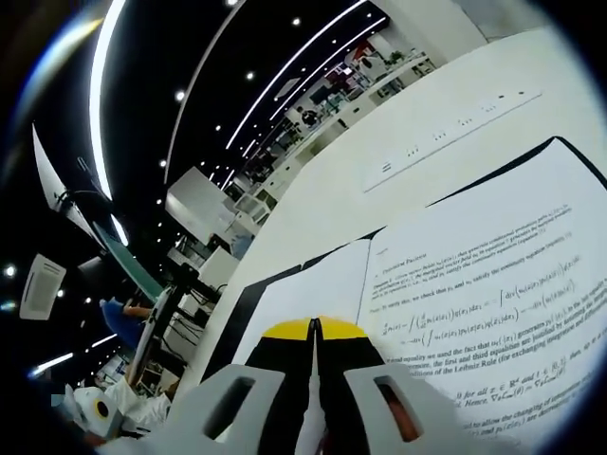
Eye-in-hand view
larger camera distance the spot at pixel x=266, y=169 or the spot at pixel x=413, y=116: The spot at pixel x=266, y=169.
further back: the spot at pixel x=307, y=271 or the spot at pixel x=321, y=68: The spot at pixel x=321, y=68.
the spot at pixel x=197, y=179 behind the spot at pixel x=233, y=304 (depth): 380 centimeters.
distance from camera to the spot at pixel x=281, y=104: 491 centimeters.
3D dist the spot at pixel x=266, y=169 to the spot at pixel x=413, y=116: 495 centimeters.
